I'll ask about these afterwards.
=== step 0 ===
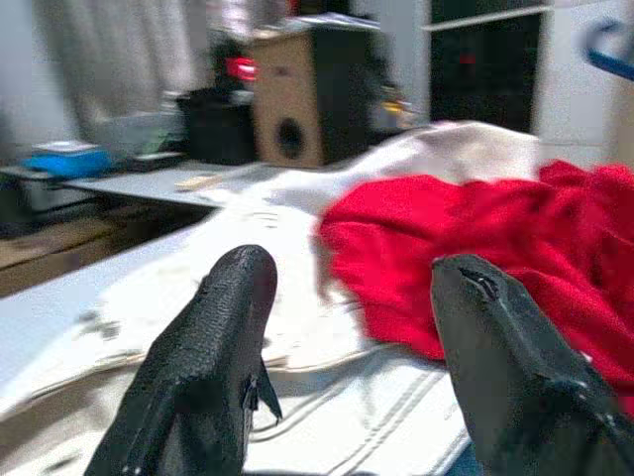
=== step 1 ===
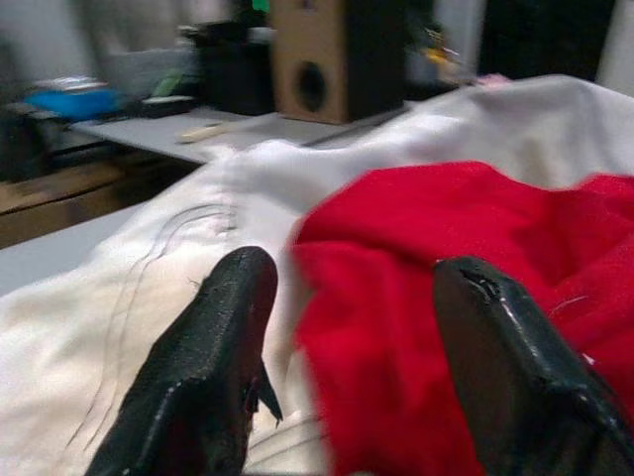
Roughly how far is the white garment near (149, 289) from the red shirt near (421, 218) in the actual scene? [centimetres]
About 13.1 centimetres.

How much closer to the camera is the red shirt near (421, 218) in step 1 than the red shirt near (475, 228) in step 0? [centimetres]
3.8 centimetres.

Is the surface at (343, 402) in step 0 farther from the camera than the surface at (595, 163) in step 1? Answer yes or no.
No.

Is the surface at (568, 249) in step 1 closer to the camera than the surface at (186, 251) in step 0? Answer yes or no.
Yes.

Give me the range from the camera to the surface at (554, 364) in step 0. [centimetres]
About 6.2 centimetres.

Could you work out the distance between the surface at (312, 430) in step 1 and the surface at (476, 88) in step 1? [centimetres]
About 23.6 centimetres.

